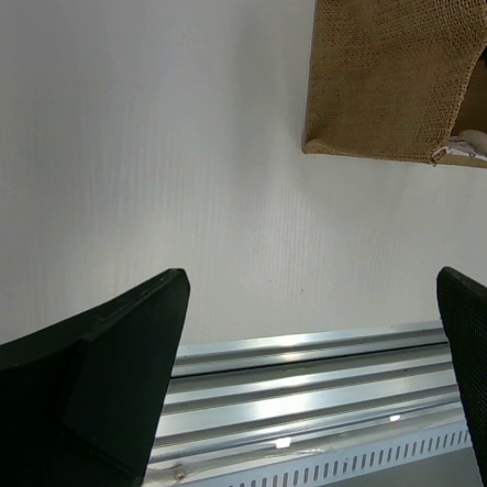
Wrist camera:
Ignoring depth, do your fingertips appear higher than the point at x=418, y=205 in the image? No.
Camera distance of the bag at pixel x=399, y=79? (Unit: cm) 25.3 cm.
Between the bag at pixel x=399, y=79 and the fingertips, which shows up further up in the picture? The bag at pixel x=399, y=79.
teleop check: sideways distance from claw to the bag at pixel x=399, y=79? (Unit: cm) 5.3 cm right.
